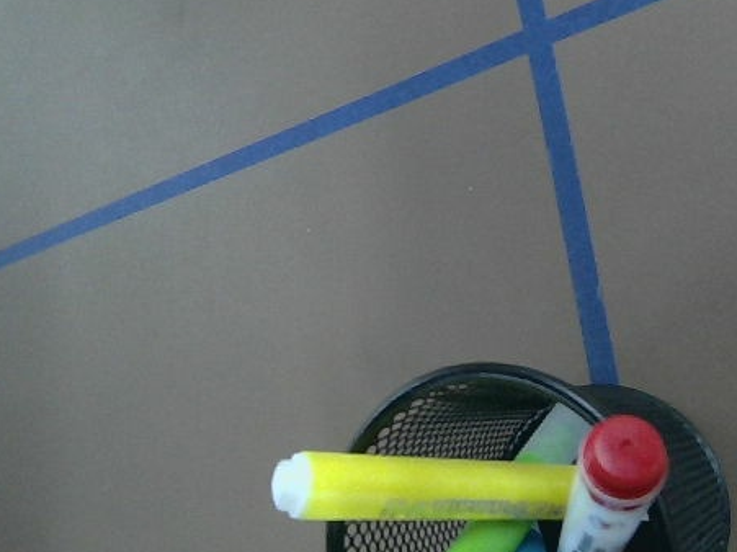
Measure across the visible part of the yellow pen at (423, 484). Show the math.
Real size ~ 1.3 cm
Edges: (422, 520), (425, 458)
Apparent size = sqrt((425 - 422)**2 + (520 - 458)**2) = 62 px
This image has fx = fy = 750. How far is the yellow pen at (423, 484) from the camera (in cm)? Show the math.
Depth = focal length * real size / apparent size = 750 * 1.3 / 62 = 15.7 cm
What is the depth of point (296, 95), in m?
0.338
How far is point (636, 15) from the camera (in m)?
0.271
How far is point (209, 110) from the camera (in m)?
0.361
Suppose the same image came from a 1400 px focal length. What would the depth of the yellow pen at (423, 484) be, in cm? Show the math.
Depth = focal length * real size / apparent size = 1400 * 1.3 / 62 = 29.4 cm
